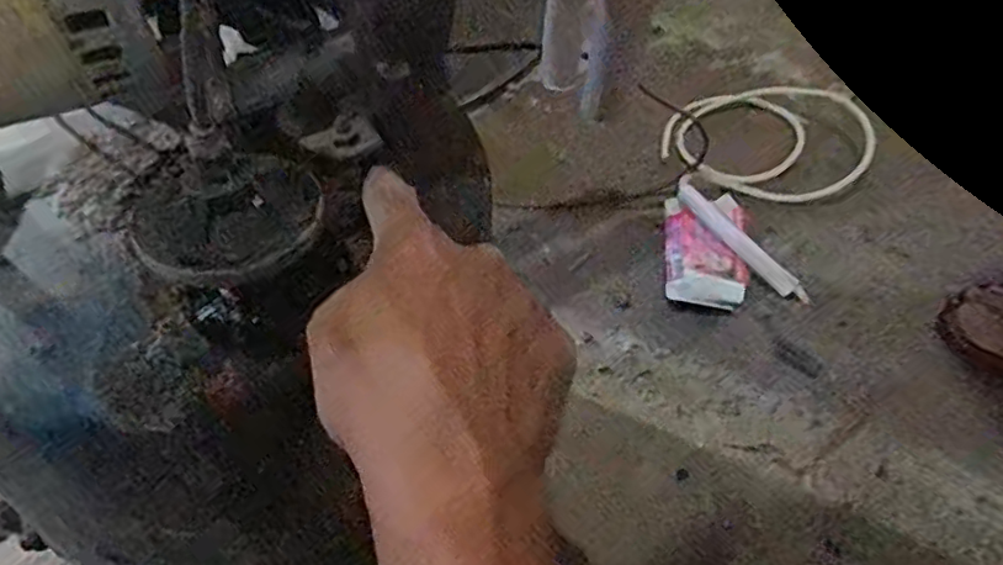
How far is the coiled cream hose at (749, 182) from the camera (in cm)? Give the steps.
Edges: (660, 143), (878, 143)
True size ≈ 25.7 cm
Size in the image = 878 - 660 = 218 px
Focal length ≈ 690 px
Distance from the camera = focal length × true size / size in the image = 690 × 25.7 / 218 = 81.3 cm
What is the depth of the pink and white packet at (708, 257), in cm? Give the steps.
Edges: (726, 193), (726, 311)
True size ≈ 12.1 cm
Size in the image = 311 - 193 = 118 px
Distance from the camera = focal length × true size / size in the image = 690 × 12.1 / 118 = 70.8 cm
